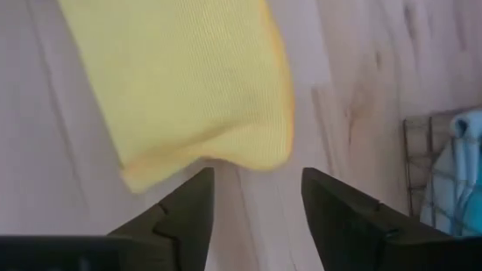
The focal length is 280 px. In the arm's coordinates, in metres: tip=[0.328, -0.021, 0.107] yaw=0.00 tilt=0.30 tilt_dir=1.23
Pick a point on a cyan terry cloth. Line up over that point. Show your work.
Cyan terry cloth: pixel (472, 124)
Spot straight below the gripper: (231, 143)
Offset right in the image ≈ 0.139 m
Offset up in the image ≈ 0.018 m
Image right, in the arm's axes = (cos(yaw), sin(yaw)) = (cos(0.00), sin(0.00)) = (1.000, 0.000)
Image up, in the arm's axes = (-sin(yaw), cos(yaw)) = (0.000, 1.000)
Move = offset right × image right + offset up × image up = 0.139 × (1.000, 0.000) + 0.018 × (0.000, 1.000) = (0.139, 0.018) m
Target = tip + move = (0.328, -0.021) + (0.139, 0.018) = (0.467, -0.003) m
Length of the move = √(0.139² + 0.018²) = 0.140 m
Lined up to begin with (within 0.02 m)? 0.140 ≥ 0.02, so no
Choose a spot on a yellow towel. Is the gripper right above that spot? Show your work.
Yellow towel: pixel (173, 26)
Spot straight below the gripper: (231, 143)
Offset right in the image ≈ -0.043 m
Offset up in the image ≈ 0.085 m
Image right, in the arm's axes = (cos(yaw), sin(yaw)) = (cos(0.00), sin(0.00)) = (1.000, 0.000)
Image up, in the arm's axes = (-sin(yaw), cos(yaw)) = (0.000, 1.000)
Move = offset right × image right + offset up × image up = -0.043 × (1.000, 0.000) + 0.085 × (0.000, 1.000) = (-0.043, 0.085) m
Target = tip + move = (0.328, -0.021) + (-0.043, 0.085) = (0.285, 0.064) m
Length of the move = √((-0.043)² + 0.085²) = 0.095 m
Lined up (within 0.02 m)? 0.095 ≥ 0.02, so no
